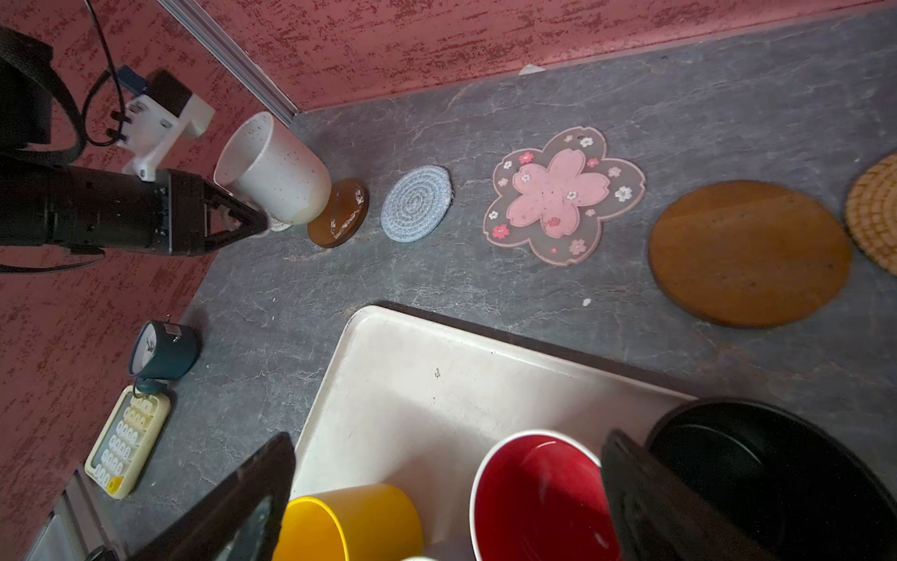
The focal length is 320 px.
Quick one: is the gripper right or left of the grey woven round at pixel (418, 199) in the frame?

right

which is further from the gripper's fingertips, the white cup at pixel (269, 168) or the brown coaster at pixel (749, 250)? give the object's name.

the white cup

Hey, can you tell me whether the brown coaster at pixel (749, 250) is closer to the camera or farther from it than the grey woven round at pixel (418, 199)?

closer

